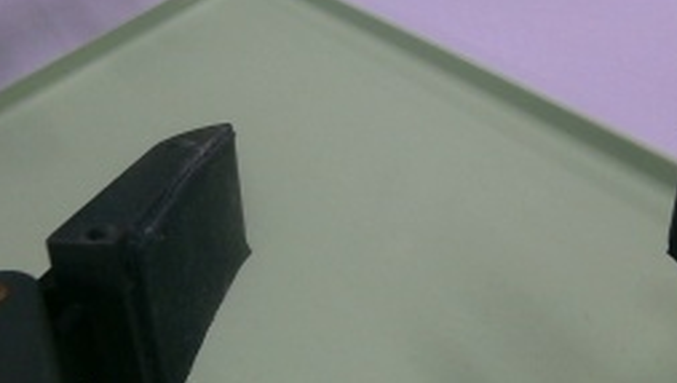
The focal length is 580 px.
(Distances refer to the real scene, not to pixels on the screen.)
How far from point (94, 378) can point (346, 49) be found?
26.1 centimetres

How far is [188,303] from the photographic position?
0.285ft

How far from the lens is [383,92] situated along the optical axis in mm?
283

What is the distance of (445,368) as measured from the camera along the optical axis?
0.586ft

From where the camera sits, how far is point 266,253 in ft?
0.773

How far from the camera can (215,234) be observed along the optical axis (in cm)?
9.7

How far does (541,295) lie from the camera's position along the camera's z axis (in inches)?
7.27

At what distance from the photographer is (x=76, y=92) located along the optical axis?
1.206 feet

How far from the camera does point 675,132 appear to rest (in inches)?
8.48

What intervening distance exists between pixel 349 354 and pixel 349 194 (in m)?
0.073

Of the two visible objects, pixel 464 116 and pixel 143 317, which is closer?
pixel 143 317

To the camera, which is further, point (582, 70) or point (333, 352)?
point (582, 70)

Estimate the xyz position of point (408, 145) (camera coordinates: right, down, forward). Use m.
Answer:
(0.031, -0.020, 0.253)

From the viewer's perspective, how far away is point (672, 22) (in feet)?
0.855

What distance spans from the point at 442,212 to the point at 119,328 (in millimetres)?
160

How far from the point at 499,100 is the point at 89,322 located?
0.211m

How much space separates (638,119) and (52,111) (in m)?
0.317

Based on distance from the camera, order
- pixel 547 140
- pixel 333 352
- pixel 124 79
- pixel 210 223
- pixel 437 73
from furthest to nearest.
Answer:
1. pixel 124 79
2. pixel 437 73
3. pixel 547 140
4. pixel 333 352
5. pixel 210 223

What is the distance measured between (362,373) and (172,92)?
0.213 meters

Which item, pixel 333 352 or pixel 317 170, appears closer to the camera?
pixel 333 352

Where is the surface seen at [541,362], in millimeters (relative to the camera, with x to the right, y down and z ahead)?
(61, 52, 170)

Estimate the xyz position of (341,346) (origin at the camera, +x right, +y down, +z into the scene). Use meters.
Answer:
(0.002, 0.051, 0.196)

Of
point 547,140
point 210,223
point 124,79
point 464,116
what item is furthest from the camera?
point 124,79
